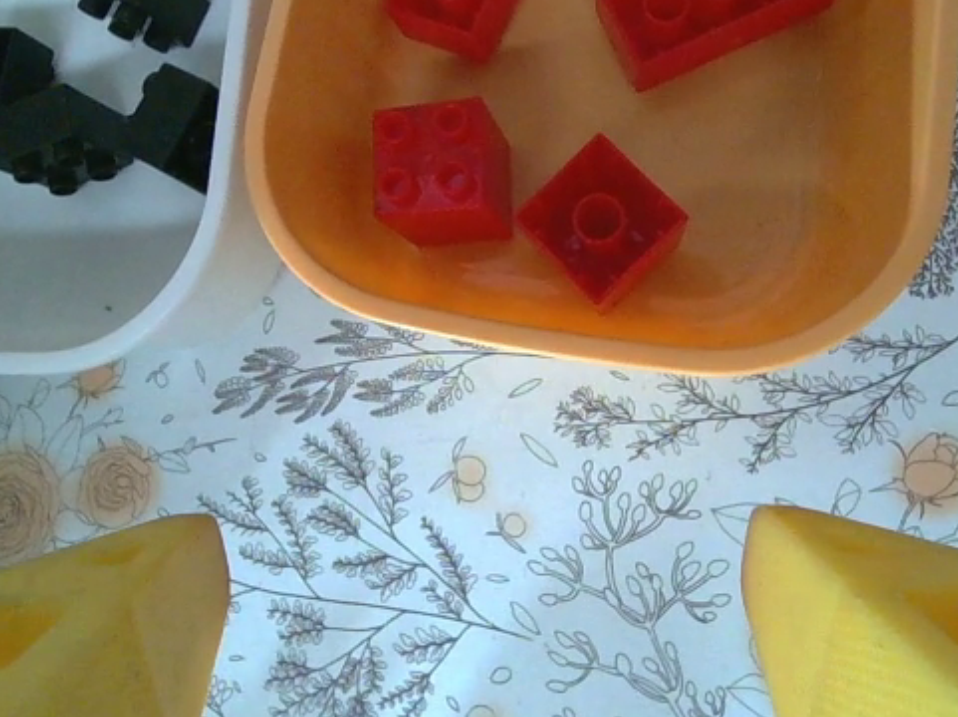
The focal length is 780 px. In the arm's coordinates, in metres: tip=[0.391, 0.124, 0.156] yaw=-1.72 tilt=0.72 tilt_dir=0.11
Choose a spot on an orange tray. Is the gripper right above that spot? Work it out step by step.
Orange tray: pixel (803, 150)
Spot straight below the gripper: (585, 492)
Error right in the picture ≈ 0.069 m
Error up in the picture ≈ 0.096 m
Picture right, in the arm's axes = (cos(yaw), sin(yaw)) = (cos(-1.72), sin(-1.72)) = (-0.149, -0.989)
Picture up, in the arm's axes = (-sin(yaw), cos(yaw)) = (0.989, -0.149)
Move = error right * picture right + error up * picture up = 0.069 * (-0.149, -0.989) + 0.096 * (0.989, -0.149) = (0.085, -0.083) m
Goal = tip + move = (0.391, 0.124) + (0.085, -0.083) = (0.476, 0.041) m
Length of the move = sqrt(0.085^2 + (-0.083)^2) = 0.119 m
Lined up (within 0.02 m)? 0.119 >= 0.02, so no
